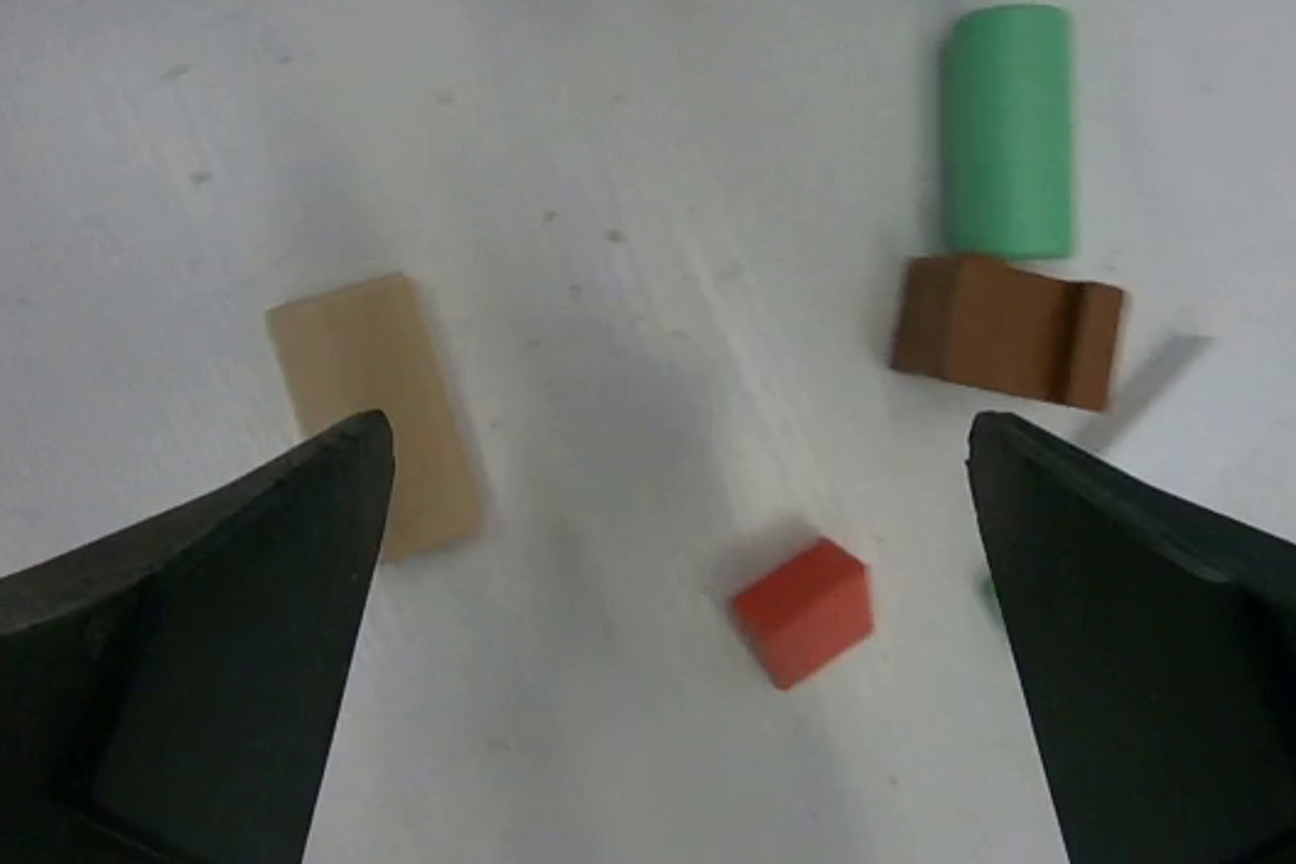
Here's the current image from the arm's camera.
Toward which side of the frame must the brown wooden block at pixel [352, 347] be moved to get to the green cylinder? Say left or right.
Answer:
Right.
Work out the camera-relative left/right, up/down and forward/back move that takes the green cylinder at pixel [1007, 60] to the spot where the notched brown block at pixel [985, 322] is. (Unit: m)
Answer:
0.01 meters to the left, 0.06 meters down and 0.01 meters back.
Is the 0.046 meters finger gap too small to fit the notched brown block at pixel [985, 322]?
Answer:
Nope.
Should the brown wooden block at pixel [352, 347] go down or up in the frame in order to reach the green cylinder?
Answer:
Up.
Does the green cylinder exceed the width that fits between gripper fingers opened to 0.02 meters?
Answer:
Yep.
